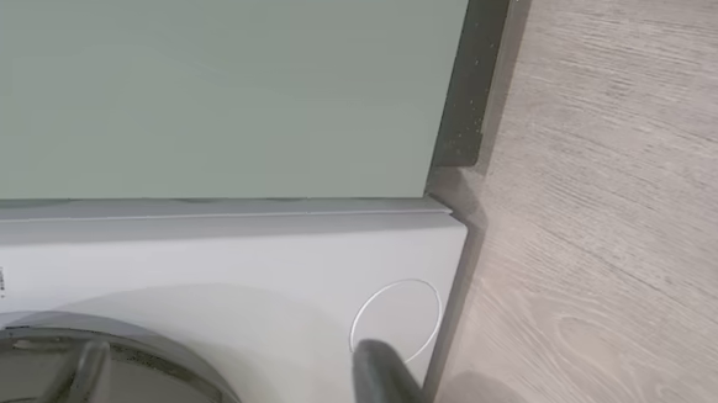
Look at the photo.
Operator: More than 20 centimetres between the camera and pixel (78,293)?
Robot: Yes
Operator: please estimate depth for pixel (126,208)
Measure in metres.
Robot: About 0.536 metres from the camera.
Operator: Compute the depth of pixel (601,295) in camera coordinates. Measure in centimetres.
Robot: I'd estimate 58.9 centimetres.
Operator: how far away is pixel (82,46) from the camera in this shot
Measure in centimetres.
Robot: It's 47.4 centimetres away.
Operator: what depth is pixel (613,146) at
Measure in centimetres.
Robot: Its depth is about 59.3 centimetres.
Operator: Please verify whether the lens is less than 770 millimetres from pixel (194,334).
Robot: Yes
